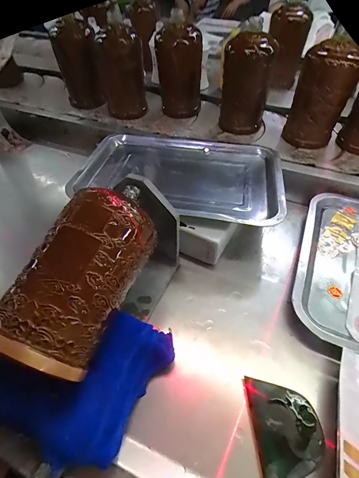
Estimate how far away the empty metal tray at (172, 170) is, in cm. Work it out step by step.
Edges: (68, 181), (286, 210)
Physical span ≈ 34.6 cm
Span in pixels = √((286 − 68)² + (210 − 181)²) = 220 px
Focal length ≈ 270 px
Distance from the camera = focal length × physical span ÷ span in pixels = 270 × 34.6 ÷ 220 = 42.5 cm
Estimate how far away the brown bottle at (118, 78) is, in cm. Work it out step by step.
Edges: (116, 24), (125, 120)
Physical span ≈ 19.8 cm
Span in pixels = √((125 − 116)² + (120 − 24)²) = 96 px
Distance from the camera = focal length × physical span ÷ span in pixels = 270 × 19.8 ÷ 96 = 55.7 cm
